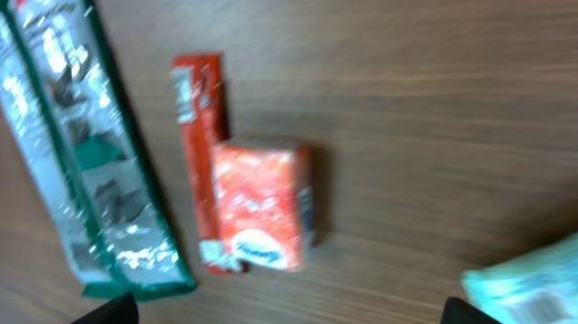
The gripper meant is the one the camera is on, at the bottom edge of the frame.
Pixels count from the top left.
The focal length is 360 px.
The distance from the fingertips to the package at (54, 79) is 260 mm.
